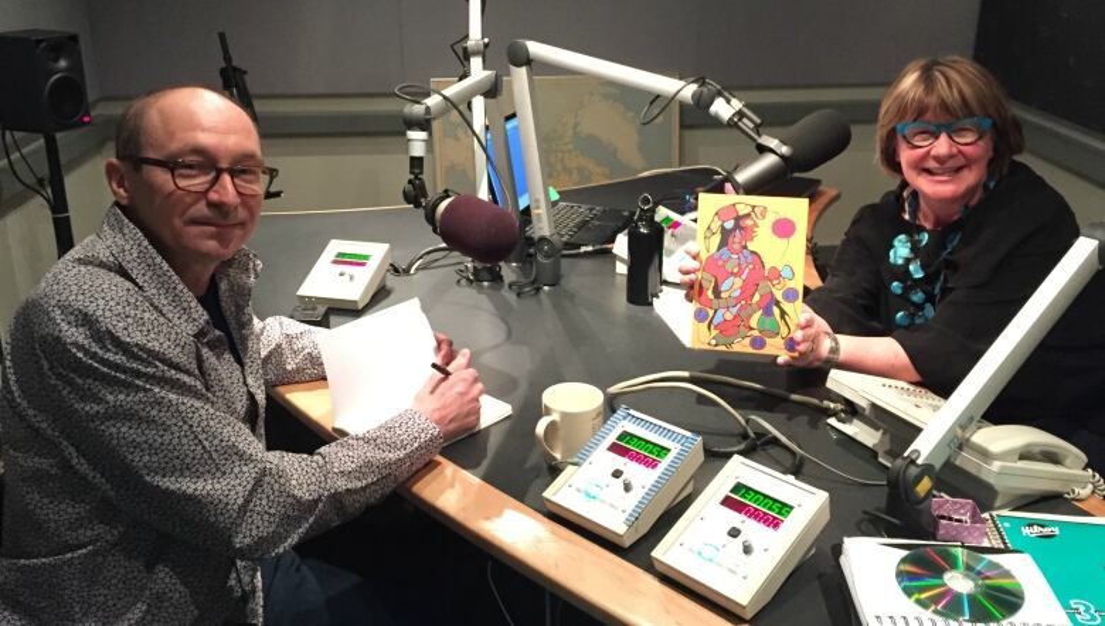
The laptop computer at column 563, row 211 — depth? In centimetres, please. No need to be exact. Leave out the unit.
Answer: 252
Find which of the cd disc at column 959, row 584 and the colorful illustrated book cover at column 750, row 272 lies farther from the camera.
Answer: colorful illustrated book cover
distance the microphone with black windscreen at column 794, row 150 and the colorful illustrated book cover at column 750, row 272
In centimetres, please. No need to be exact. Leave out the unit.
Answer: 17
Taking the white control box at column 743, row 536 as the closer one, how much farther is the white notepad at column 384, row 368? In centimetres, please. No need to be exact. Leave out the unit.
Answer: 30
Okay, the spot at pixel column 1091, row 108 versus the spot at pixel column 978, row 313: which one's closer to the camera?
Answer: spot at pixel column 978, row 313
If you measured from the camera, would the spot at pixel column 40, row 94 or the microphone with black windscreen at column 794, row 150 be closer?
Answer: microphone with black windscreen at column 794, row 150
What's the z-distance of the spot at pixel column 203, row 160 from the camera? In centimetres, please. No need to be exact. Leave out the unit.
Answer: 158
